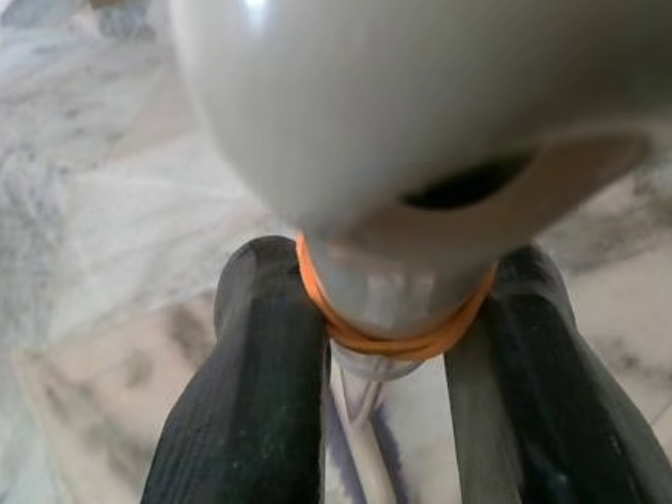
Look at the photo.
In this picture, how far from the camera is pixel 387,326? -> 8.1 cm
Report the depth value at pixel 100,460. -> 80.4 cm
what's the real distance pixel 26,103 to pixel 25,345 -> 52.7 cm
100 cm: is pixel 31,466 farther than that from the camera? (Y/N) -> N
